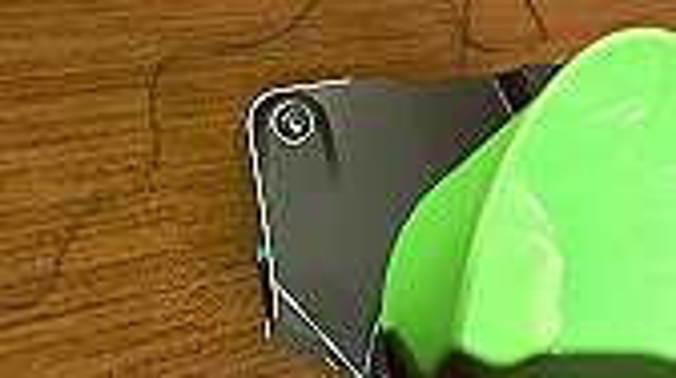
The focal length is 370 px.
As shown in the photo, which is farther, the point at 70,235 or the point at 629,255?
the point at 70,235

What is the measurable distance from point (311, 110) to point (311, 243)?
0.586ft

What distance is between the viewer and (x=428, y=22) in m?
0.90

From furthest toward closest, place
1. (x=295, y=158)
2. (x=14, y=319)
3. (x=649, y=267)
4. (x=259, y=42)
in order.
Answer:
(x=259, y=42) > (x=14, y=319) > (x=295, y=158) > (x=649, y=267)

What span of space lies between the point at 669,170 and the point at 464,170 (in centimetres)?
10.2

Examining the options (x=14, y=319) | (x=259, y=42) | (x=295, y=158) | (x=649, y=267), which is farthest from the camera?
(x=259, y=42)

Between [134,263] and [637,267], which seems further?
[134,263]

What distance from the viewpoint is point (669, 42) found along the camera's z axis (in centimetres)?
13.5

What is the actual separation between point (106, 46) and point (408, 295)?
2.744 feet

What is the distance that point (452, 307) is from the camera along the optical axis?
0.11 meters

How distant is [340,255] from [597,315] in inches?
11.71

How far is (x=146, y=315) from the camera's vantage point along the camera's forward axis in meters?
0.68

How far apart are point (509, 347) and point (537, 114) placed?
103mm

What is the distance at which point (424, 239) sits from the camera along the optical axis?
5.25 inches

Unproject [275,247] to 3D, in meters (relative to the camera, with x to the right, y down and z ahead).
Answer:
(-0.074, 0.069, 0.432)

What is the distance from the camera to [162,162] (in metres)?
0.69

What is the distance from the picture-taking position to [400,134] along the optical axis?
0.50 m

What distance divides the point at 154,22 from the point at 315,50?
1.108ft

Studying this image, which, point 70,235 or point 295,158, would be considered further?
point 70,235

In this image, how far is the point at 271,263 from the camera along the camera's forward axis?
425 mm

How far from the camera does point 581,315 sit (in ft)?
0.55

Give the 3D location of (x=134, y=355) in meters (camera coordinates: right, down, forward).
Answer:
(-0.374, 0.308, 0.673)

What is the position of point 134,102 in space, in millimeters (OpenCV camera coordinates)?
(-398, -170, 715)
